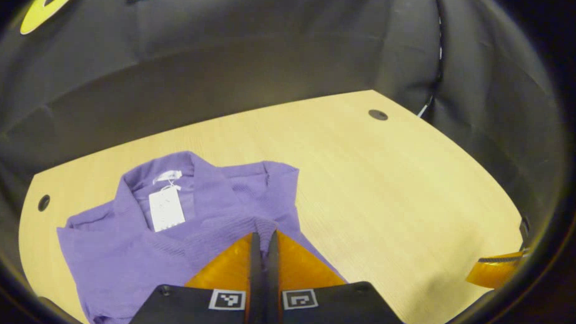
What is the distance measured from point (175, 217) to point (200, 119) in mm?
319

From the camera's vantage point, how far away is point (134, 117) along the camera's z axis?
35.7 centimetres

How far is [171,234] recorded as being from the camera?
0.195 metres

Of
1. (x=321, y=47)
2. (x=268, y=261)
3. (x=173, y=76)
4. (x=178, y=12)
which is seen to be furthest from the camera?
(x=321, y=47)

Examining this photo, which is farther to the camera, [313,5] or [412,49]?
[412,49]

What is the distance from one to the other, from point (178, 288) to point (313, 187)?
254 millimetres

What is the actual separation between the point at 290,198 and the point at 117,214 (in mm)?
253

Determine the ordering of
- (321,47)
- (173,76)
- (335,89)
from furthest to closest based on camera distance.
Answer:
(335,89) > (321,47) > (173,76)

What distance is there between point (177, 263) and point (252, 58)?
0.468 meters

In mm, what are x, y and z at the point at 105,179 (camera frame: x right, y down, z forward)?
(-357, 48, 271)

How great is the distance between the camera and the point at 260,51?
1.306 feet

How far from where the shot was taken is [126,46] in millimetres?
230

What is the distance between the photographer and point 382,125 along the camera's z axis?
0.448 metres

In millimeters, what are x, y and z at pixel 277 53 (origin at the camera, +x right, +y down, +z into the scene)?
(-18, -298, 419)

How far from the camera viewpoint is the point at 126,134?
1.217 ft

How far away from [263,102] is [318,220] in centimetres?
38.1

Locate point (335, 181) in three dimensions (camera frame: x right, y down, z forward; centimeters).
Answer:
(7.5, 3.5, 30.8)

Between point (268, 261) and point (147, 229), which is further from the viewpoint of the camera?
point (147, 229)

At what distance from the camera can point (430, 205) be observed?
26.5 centimetres

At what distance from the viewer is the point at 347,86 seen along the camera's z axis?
1.916 feet

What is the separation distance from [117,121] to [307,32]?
0.536 metres

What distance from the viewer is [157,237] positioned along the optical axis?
7.22 inches

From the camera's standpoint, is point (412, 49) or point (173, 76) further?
point (412, 49)
